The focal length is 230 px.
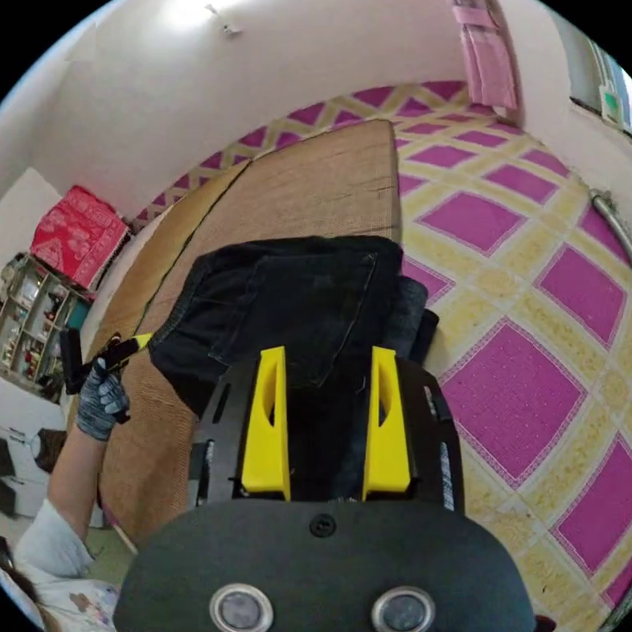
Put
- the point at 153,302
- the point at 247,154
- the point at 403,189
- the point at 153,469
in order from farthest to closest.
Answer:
1. the point at 247,154
2. the point at 153,302
3. the point at 403,189
4. the point at 153,469

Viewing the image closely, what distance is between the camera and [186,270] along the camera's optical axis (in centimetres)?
80.9

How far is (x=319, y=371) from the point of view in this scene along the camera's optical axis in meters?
0.262

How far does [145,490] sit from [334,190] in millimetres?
975

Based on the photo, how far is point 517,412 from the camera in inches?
8.02

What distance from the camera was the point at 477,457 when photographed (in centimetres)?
20.0

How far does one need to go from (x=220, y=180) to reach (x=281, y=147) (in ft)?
1.596

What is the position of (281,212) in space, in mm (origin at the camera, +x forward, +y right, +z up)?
(719, -114, 341)

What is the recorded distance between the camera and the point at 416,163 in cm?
60.8

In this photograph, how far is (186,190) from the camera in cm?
185.9

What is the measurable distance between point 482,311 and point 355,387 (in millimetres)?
238

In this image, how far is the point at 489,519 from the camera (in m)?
0.148

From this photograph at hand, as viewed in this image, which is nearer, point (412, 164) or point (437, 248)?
point (437, 248)

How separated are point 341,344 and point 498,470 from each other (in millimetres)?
259

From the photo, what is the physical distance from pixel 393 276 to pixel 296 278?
14.4 cm

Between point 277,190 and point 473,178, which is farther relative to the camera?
point 277,190

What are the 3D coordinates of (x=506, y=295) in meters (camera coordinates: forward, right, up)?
(0.291, 0.303, 0.045)

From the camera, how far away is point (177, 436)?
0.399 m

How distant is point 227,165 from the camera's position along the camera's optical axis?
161.1 centimetres

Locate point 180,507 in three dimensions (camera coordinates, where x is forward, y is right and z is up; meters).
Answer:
(0.298, -0.278, -0.359)

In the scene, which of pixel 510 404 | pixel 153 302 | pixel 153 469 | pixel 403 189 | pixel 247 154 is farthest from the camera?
pixel 247 154

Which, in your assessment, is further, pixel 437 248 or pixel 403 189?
pixel 403 189

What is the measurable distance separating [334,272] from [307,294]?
0.050m
